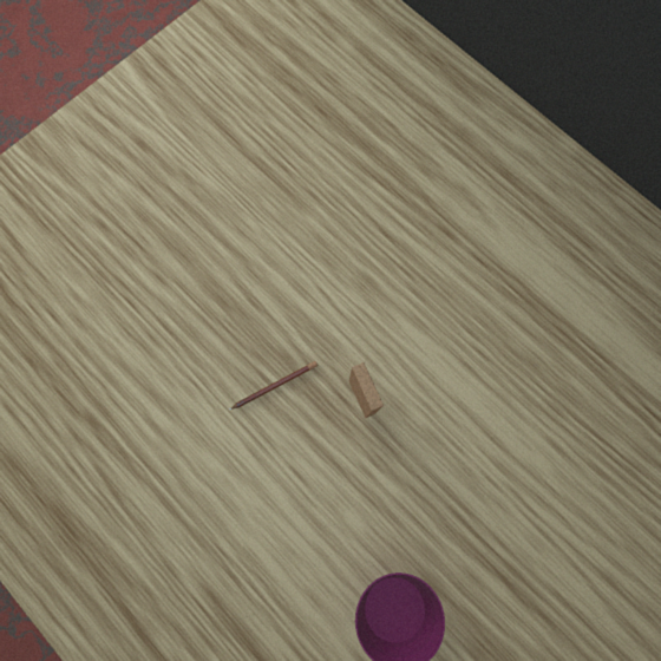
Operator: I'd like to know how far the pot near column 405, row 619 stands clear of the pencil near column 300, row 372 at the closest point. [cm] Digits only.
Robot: 27
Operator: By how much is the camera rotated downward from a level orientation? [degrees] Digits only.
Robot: 76
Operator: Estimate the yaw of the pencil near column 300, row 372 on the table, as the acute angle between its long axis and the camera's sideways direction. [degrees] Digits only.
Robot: 28
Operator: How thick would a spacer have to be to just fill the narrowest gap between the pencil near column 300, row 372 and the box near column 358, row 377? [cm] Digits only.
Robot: 5
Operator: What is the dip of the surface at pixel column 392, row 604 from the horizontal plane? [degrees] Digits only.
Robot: 0
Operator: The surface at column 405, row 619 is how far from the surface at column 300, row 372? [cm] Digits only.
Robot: 34
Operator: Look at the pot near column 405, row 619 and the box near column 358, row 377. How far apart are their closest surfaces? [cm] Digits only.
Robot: 19
